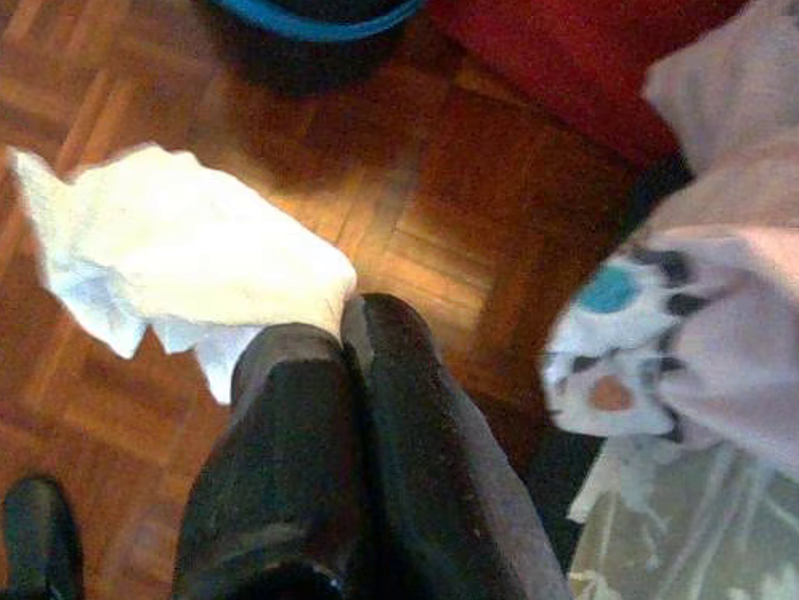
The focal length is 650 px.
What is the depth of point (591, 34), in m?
0.530
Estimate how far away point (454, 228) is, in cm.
68.8
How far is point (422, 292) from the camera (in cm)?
68.2
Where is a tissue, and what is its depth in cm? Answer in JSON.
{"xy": [177, 257], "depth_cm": 11.5}
